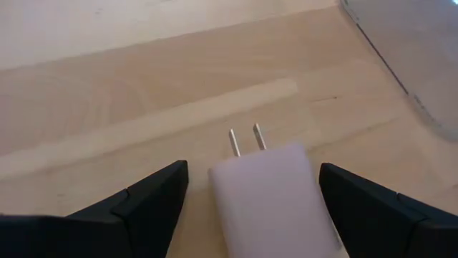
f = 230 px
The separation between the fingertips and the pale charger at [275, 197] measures 0.028 m.
